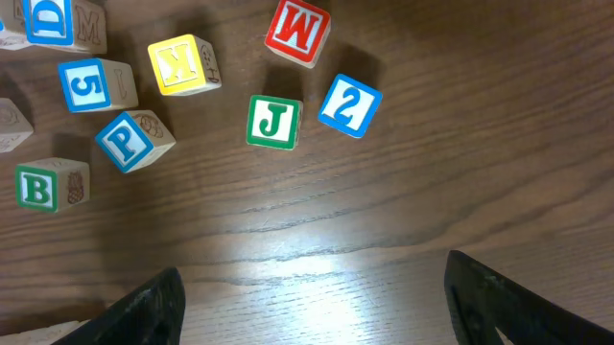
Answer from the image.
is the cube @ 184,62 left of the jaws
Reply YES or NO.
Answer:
YES
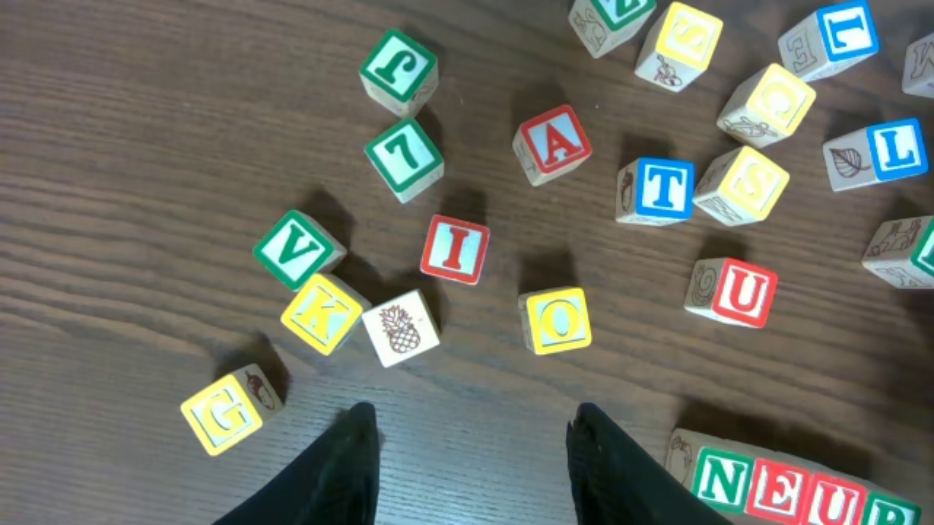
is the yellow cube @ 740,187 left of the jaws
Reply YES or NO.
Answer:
NO
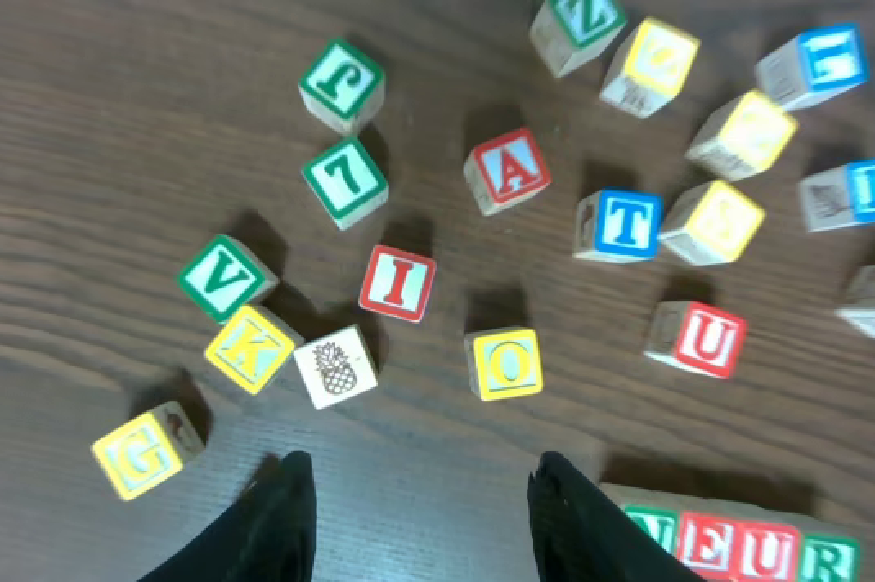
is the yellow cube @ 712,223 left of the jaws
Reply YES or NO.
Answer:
NO
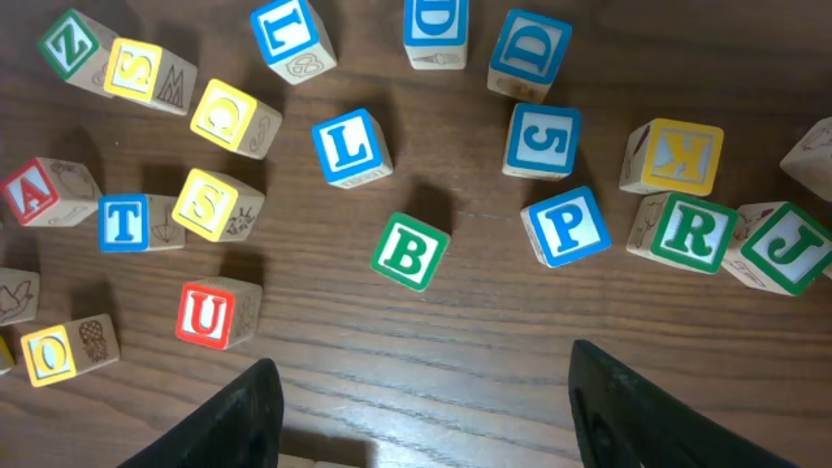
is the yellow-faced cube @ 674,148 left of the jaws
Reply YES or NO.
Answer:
NO
